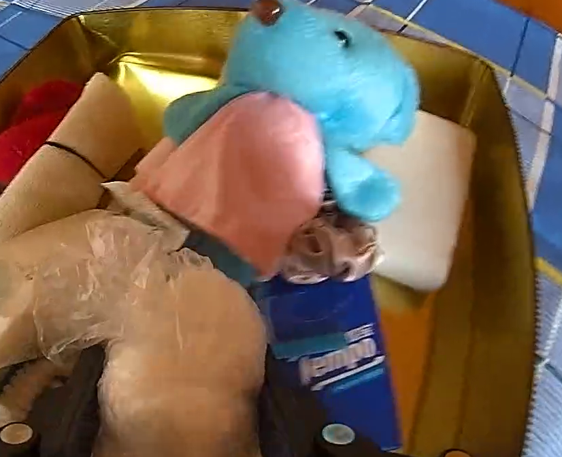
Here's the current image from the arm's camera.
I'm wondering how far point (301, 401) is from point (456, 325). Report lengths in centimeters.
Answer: ~11.2 centimeters
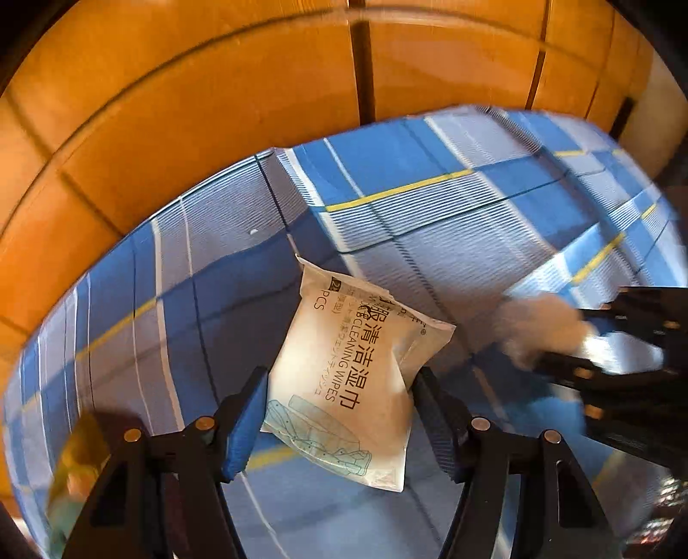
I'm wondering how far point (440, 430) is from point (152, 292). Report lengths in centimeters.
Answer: ~25.3 centimeters
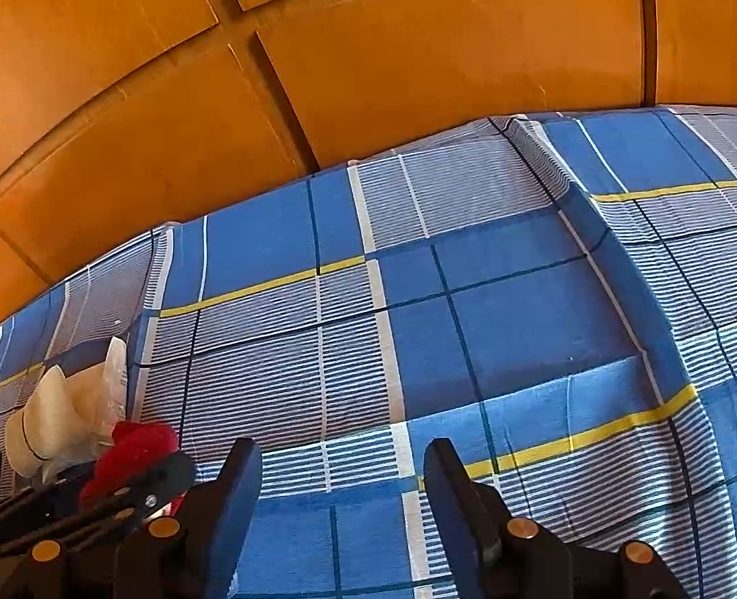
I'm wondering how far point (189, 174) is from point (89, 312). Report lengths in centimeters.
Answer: ~17.0 centimeters
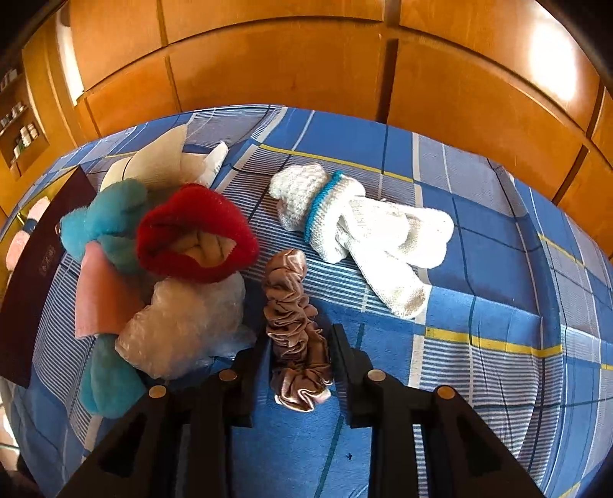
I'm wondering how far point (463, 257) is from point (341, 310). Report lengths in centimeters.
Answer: ~11.4 centimeters
